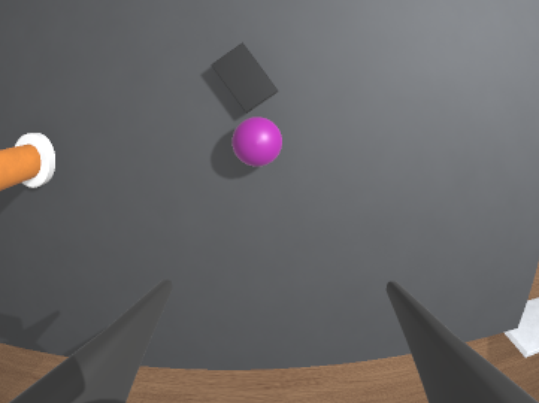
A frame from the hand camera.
Do you know how far the fingertips are from the ball at 257,141?

25.3cm.

How far must I push the gripper forward so the fingertips line up with the box at 244,78?

28.6cm.

What forward distance along the tool axis separates the fingertips from the spot at 250,302?

31.0cm.

For the box at 244,78, what's the left/right correction for the gripper?

Left: 4.5cm.

Report fingertip-to-spot at 323,54 range.

35.2cm.

Quick sanity check: is the spot at 374,260 closer than 26cm to the end effector tips?

Nope.

